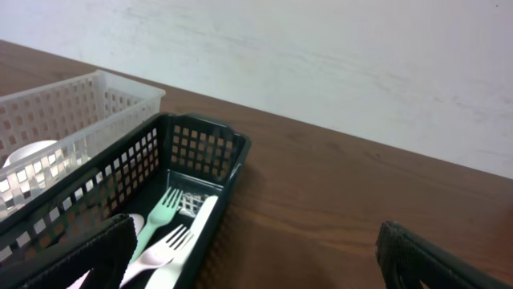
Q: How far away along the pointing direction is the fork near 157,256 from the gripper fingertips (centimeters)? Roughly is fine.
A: 11 centimeters
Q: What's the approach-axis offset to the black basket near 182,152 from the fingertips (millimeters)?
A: 249 millimeters
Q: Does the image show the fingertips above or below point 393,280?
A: above
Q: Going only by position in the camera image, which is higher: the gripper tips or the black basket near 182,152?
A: the black basket near 182,152
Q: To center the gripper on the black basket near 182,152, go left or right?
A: left
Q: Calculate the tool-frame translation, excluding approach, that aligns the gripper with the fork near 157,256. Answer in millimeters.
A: 93 millimeters left and 130 millimeters down
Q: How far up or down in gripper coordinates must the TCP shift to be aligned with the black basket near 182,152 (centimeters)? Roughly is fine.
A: 9 centimeters down
